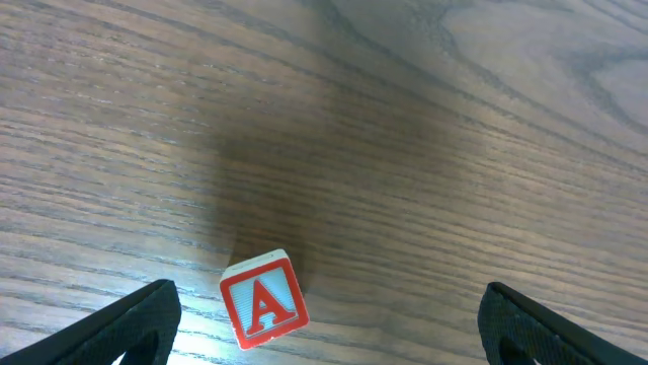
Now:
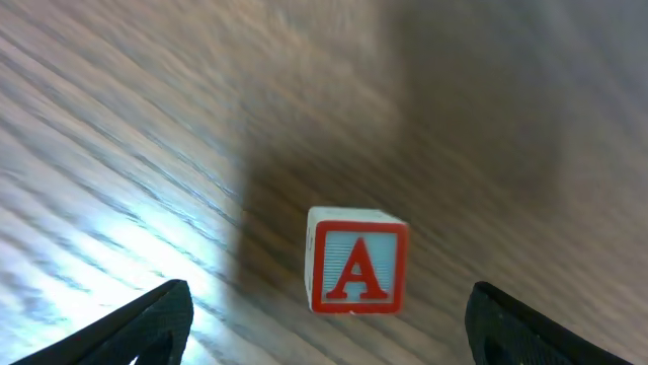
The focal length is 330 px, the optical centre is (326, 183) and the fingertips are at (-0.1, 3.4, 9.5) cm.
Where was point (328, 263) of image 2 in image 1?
[240, 308]
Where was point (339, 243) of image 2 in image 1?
[242, 291]
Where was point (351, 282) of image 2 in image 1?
[263, 315]
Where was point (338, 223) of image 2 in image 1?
[235, 277]
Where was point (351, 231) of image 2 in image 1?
[247, 278]
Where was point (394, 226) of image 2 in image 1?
[278, 262]
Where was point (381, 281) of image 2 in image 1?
[285, 305]
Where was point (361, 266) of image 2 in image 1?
[265, 300]
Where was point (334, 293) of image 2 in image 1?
[253, 328]
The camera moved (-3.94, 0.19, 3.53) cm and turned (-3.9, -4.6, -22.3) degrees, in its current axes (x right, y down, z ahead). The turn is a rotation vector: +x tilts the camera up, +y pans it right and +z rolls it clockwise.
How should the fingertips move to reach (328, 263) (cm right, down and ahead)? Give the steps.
Same point in image 1: (240, 308)
Lens distortion: small
Corrected for the turn = (240, 308) rotated by (3.9, 4.6, 22.3) degrees = (234, 246)
Disparity in x = 234 - 328 = -94 px
Pixels from centre = 234 - 326 = -92 px
Depth = (focal length * move right - pixels from centre * move ahead) / disparity = (330 * (-3.94) - (-92) * 3.53) / (-94) = (-1300.2 - (-324.76)) / (-94) = -975.44 / (-94) = 10.4 cm
Right of the camera = (x - centre x) * depth / focal length = (328 - 326) * 10.4 / 330 = 0.1 cm
Down from the camera = (y - centre y) * depth / focal length = (263 - 183) * 10.4 / 330 = 2.5 cm
From the fingertips = (right, down, depth) - fingertips = (0.1, 2.5, 10.4) - (-0.1, 3.4, 9.5) = (0.2, -0.9, 0.9) cm
Between the fingers? maybe
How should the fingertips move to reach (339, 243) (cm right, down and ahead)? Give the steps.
Same point in image 1: (242, 291)
Lens distortion: small
Corrected for the turn = (242, 291) rotated by (3.9, 4.6, 22.3) degrees = (241, 232)
Disparity in x = 241 - 339 = -98 px
Pixels from centre = 241 - 326 = -85 px
Depth = (focal length * move right - pixels from centre * move ahead) / disparity = (330 * (-3.94) - (-85) * 3.53) / (-98) = (-1300.2 - (-300.05)) / (-98) = -1000.15 / (-98) = 10.2 cm
Right of the camera = (x - centre x) * depth / focal length = (339 - 326) * 10.2 / 330 = 0.4 cm
Down from the camera = (y - centre y) * depth / focal length = (243 - 183) * 10.2 / 330 = 1.9 cm
From the fingertips = (right, down, depth) - fingertips = (0.4, 1.9, 10.2) - (-0.1, 3.4, 9.5) = (0.5, -1.5, 0.7) cm
Between the fingers? maybe
